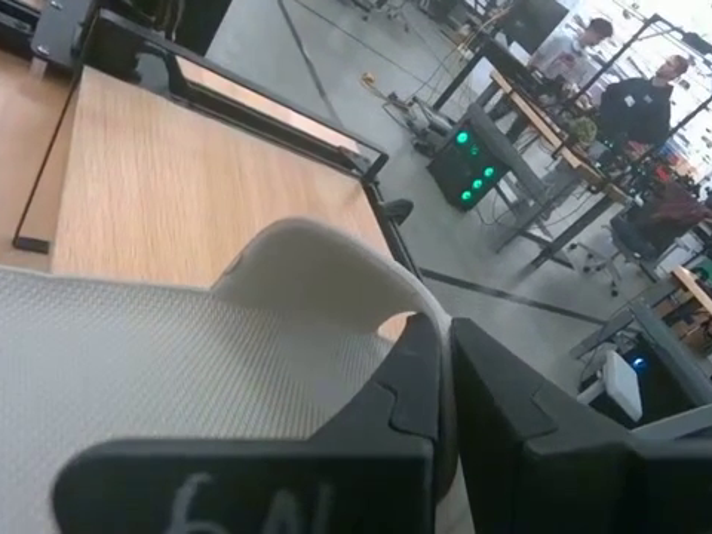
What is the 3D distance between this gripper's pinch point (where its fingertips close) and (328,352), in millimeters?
50

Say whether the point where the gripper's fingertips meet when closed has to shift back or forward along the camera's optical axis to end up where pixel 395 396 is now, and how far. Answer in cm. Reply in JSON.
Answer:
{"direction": "back", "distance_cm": 4.0}

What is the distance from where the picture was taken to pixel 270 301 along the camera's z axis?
0.156 meters

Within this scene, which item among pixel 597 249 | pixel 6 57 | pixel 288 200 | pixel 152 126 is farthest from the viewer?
pixel 597 249

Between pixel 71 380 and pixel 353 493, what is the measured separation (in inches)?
4.96

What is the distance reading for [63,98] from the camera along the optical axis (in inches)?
18.89

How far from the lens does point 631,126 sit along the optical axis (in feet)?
11.447

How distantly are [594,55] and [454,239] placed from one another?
188.3 cm

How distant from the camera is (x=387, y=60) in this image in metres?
4.604

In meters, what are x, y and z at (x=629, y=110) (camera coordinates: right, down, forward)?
(2.055, -1.175, 3.469)

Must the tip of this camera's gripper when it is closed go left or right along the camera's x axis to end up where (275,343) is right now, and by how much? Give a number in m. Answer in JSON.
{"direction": "left", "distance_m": 0.042}

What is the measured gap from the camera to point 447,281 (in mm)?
2731

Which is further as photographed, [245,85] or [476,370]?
[245,85]

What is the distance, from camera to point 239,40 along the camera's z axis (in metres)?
3.161

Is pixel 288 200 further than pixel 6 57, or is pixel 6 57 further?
pixel 6 57

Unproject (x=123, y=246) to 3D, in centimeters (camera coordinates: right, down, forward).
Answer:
(-9.6, -0.8, 20.7)

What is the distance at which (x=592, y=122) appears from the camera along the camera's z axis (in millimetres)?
3559

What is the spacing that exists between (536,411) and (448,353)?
0.085ft

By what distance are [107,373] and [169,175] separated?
0.143 m

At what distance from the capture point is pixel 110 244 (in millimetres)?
204

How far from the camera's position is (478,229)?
11.773ft

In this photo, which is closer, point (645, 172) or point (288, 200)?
point (288, 200)

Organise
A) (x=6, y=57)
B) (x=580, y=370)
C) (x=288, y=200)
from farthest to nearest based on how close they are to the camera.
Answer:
(x=580, y=370) → (x=6, y=57) → (x=288, y=200)

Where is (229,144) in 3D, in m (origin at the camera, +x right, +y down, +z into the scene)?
(-0.080, -0.078, 0.312)

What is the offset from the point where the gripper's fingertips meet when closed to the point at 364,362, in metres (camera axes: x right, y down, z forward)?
(-0.015, 0.011, 0.040)

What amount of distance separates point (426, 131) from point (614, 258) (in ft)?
7.021

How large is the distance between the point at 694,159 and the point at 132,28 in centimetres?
446.5
